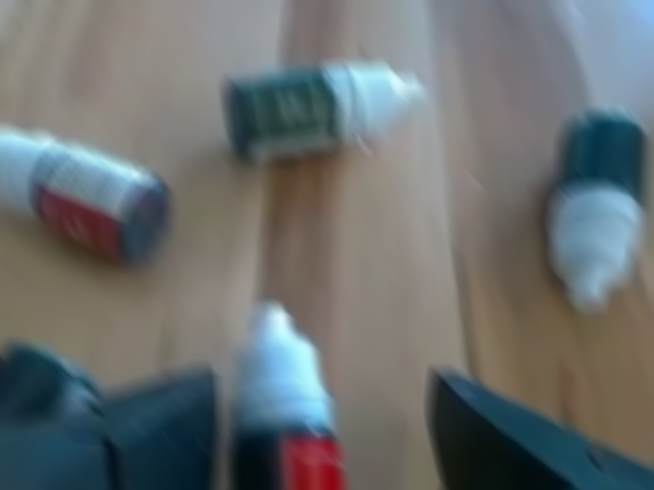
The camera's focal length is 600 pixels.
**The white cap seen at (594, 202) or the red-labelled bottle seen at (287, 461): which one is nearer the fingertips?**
Should be the red-labelled bottle.

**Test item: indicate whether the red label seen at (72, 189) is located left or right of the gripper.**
Looks like left.

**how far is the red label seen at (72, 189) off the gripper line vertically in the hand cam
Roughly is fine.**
A correction of 3 cm up.

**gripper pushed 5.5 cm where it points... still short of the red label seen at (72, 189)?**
no

